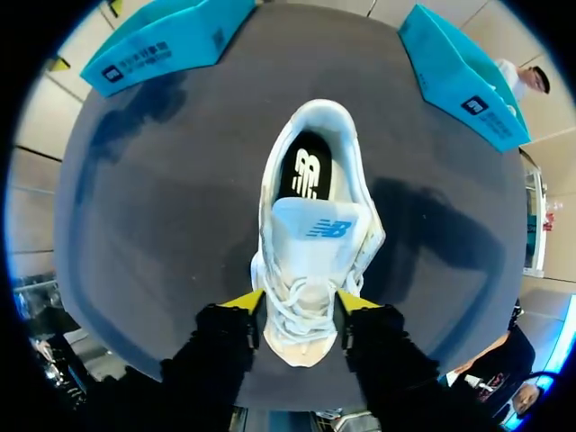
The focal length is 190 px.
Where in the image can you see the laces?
[301, 315]

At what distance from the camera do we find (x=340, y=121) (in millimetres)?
134

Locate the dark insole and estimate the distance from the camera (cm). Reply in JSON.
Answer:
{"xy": [305, 172], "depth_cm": 16.8}

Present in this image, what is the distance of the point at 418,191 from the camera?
0.843 ft

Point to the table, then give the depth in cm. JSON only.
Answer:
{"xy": [154, 226], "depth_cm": 22.0}

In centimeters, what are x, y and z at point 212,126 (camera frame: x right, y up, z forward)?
(-12.9, 13.9, 23.1)

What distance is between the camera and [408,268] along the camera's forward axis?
25.3 centimetres

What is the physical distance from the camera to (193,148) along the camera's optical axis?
228 mm

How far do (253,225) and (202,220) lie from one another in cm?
7.1

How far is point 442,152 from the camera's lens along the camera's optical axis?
26.5 cm

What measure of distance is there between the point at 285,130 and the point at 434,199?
0.265 metres

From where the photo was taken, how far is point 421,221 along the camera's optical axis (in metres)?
0.256

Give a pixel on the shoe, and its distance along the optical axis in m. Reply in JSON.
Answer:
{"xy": [274, 226], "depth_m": 0.132}

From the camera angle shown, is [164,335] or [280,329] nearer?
[280,329]

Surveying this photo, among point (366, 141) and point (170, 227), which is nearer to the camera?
point (170, 227)

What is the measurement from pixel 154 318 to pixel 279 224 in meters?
0.292

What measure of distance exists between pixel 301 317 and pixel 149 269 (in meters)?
0.245

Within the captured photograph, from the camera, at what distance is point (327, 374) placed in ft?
0.778

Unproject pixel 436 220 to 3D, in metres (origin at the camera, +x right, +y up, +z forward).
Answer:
(0.229, 0.002, 0.260)

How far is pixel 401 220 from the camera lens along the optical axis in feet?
0.829

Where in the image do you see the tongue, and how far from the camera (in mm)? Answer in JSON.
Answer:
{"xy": [317, 220], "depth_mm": 131}
